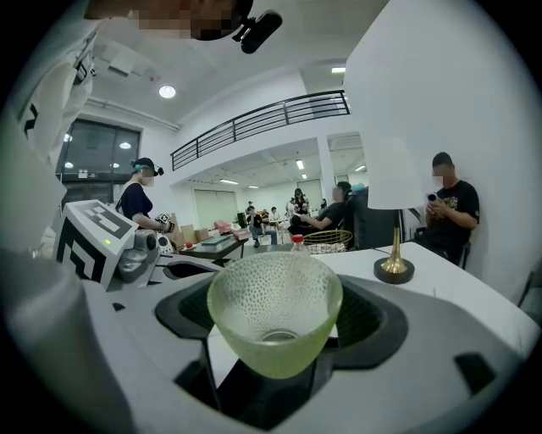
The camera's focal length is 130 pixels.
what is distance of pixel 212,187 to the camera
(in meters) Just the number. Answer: 5.94
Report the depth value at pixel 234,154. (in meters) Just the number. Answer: 3.16
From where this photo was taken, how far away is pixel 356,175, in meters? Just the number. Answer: 6.24
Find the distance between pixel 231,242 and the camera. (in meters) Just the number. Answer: 1.36
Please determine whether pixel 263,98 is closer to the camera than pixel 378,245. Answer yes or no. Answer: no
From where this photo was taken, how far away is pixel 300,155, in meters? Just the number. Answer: 3.80
